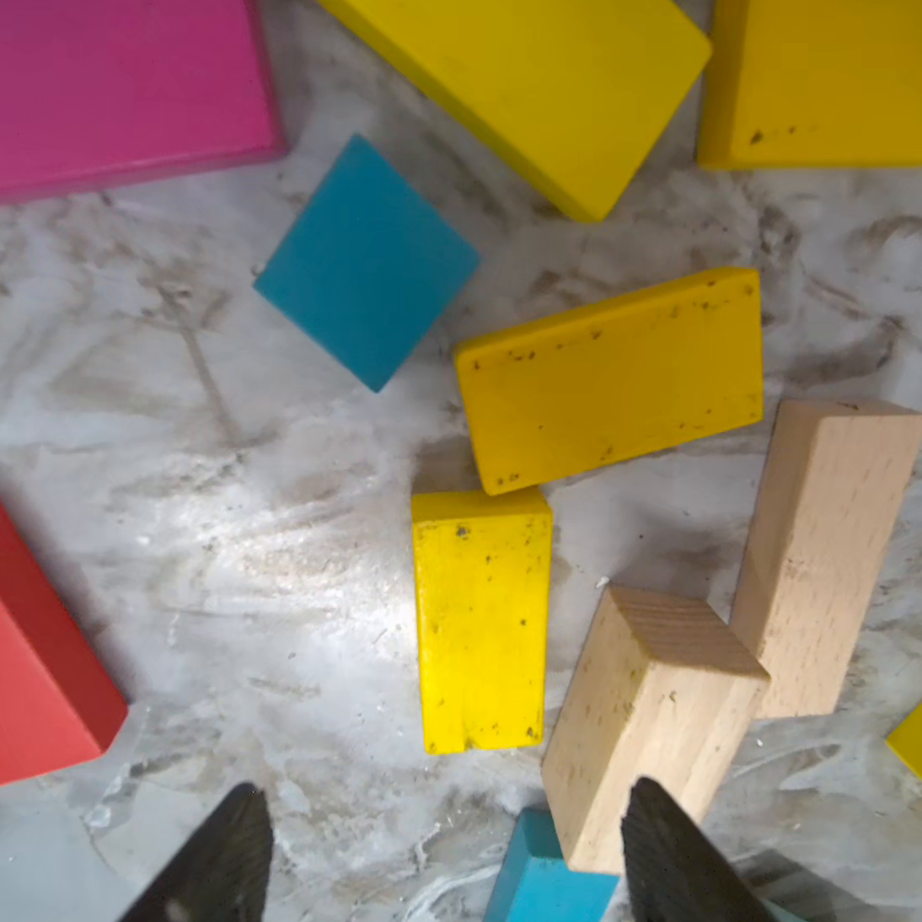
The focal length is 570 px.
> Would pulling the pink block at pixel (45, 79) to the right bring it closer to the centre of the photo?
yes
> Counting the small yellow building block at pixel (483, 539) and the pink block at pixel (45, 79), how many lie further left in the image than the pink block at pixel (45, 79): one or none?
none
> Scanning this photo from bottom to top, which of the small yellow building block at pixel (483, 539) or the pink block at pixel (45, 79) do you reach last?
the pink block
